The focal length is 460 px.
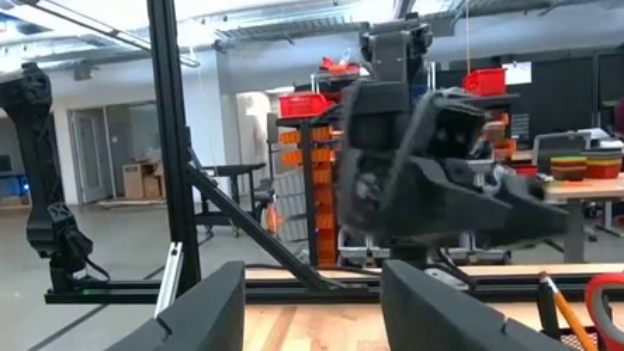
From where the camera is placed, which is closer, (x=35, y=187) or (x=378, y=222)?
(x=378, y=222)

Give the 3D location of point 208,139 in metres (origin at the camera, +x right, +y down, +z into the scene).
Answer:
(-1.260, -0.432, 5.419)

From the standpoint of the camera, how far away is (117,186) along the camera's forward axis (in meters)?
5.479

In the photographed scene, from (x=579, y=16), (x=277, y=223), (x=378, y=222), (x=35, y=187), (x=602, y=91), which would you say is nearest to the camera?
(x=378, y=222)

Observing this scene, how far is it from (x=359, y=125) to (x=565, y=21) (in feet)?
18.376

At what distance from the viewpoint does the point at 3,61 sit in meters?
5.143

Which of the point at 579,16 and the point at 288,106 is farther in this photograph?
the point at 579,16

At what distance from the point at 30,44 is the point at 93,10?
3.892 feet

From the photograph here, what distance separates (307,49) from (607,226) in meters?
3.526

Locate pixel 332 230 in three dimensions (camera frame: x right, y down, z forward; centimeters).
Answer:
(11.2, 32.4, 264.0)

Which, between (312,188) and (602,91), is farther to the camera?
(602,91)

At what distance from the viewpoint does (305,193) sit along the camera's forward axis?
9.087 feet

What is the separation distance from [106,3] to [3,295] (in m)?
2.979

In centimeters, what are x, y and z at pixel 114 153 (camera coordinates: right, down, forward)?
(-248.3, -27.7, 547.7)

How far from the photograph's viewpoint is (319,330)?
61.7cm

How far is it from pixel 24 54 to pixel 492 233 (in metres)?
6.235

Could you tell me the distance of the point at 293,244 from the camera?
9.442 ft

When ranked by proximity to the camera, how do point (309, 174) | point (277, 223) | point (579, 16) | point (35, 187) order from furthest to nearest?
point (579, 16) > point (277, 223) > point (309, 174) > point (35, 187)

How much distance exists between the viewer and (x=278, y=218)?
294.4 cm

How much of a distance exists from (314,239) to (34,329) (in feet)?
6.402

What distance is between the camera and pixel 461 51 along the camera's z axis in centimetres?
517.0

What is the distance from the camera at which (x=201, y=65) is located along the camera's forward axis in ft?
17.689

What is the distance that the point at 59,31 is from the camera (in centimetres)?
502.9
